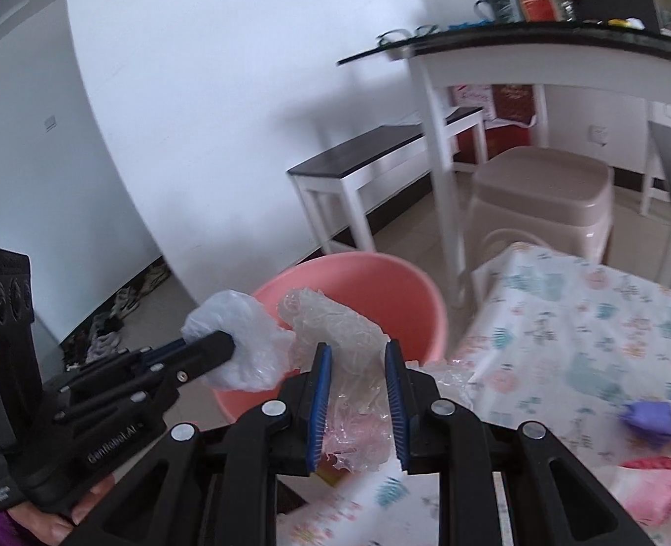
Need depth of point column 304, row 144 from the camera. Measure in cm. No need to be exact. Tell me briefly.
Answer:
From the lens, point column 304, row 144 is about 106cm away.
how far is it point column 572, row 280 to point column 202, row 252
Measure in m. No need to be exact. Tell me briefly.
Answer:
The segment joining point column 572, row 280 and point column 202, row 252 has a length of 0.99m.
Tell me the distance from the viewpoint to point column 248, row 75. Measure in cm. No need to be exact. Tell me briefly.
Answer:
Seen from the camera, point column 248, row 75 lies at a depth of 84cm.
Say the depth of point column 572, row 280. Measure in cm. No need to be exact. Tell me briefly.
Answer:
Point column 572, row 280 lies at roughly 24cm from the camera.
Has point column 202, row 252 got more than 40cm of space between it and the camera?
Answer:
yes
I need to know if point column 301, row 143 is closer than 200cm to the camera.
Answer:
yes
